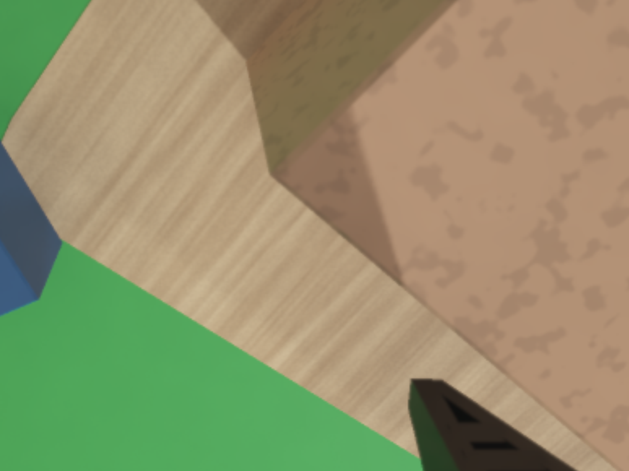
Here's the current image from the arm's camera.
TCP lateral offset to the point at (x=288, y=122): 1.7 cm to the right
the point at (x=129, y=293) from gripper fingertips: 6.5 cm
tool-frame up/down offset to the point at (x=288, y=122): 3.3 cm up
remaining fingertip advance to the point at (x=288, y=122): 1.2 cm
